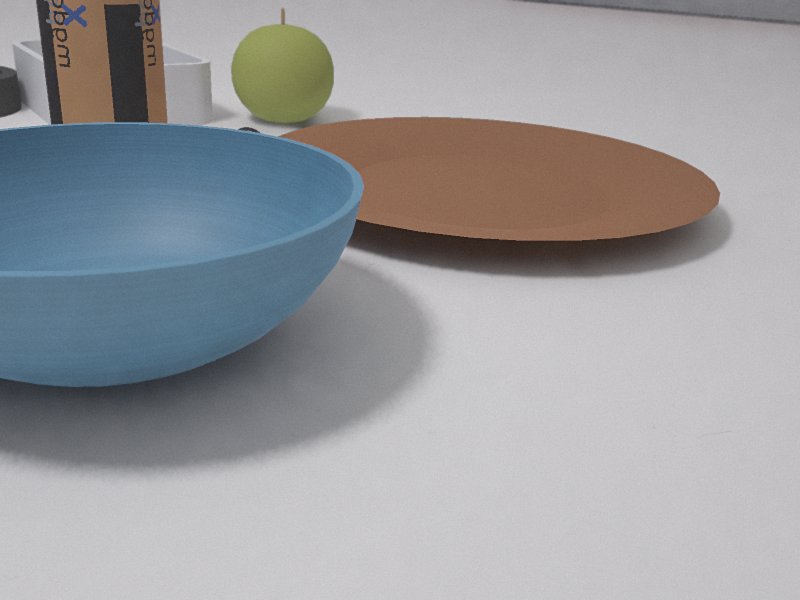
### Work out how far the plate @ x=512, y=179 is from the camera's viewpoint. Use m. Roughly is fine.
0.44 m.

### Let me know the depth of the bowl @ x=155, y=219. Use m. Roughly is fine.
0.31 m.

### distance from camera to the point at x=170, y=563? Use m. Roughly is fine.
0.17 m.

